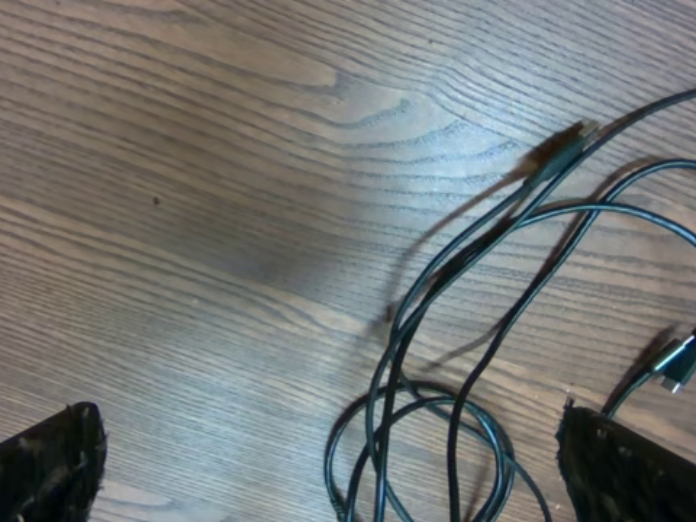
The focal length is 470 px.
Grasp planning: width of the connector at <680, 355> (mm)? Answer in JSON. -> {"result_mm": 21}
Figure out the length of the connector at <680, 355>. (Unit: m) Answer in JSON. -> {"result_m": 0.03}
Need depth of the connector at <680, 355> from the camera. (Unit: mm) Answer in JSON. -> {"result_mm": 284}
